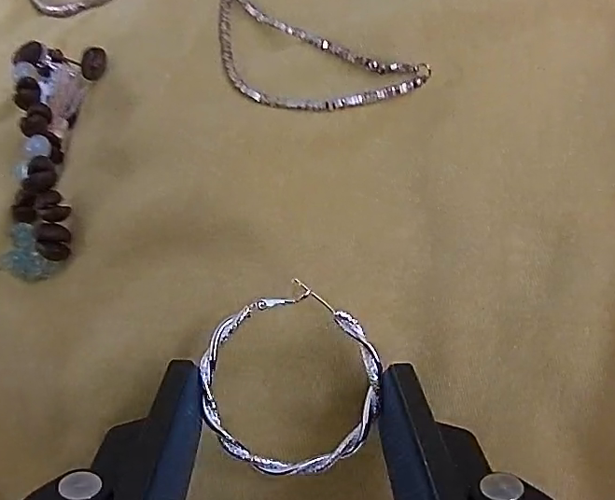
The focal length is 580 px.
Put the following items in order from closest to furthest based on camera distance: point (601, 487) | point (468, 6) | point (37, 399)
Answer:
point (601, 487), point (37, 399), point (468, 6)

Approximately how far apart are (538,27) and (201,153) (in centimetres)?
11.2

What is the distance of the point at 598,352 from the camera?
12.2 cm

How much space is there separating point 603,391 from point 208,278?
0.101m

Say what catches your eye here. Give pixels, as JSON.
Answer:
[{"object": "twisted silver hoop earring", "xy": [226, 439]}]

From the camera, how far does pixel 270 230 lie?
0.148 metres

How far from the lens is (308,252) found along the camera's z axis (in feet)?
0.473

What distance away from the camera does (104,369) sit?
0.139m

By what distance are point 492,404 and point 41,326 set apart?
118 millimetres

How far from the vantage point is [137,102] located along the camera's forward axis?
174 mm

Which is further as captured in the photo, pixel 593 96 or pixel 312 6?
pixel 312 6

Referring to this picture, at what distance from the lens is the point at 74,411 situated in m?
0.135

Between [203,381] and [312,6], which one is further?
[312,6]

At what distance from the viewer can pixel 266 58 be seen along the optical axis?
0.173 m

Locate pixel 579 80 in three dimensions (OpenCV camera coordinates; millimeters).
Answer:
(81, -50, 153)

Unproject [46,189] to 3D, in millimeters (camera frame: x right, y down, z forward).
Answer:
(-75, -17, 153)

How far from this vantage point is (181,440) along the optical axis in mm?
93

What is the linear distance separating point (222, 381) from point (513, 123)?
0.103 meters
